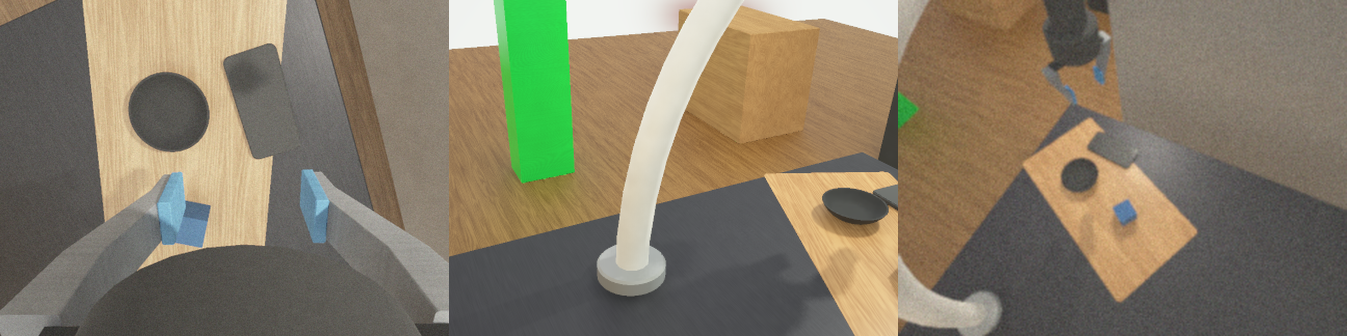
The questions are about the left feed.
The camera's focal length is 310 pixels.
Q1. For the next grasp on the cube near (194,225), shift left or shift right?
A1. left

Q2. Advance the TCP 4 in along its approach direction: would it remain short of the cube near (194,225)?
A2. yes

